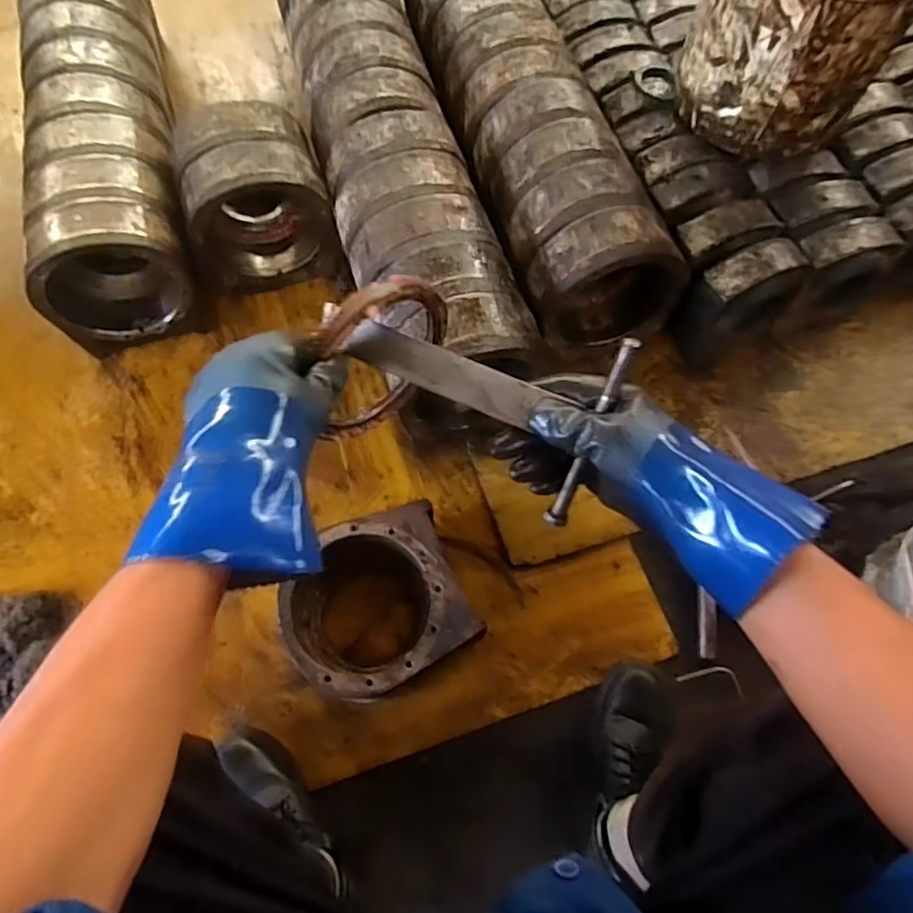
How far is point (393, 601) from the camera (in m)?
0.820
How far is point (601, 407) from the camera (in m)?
0.445
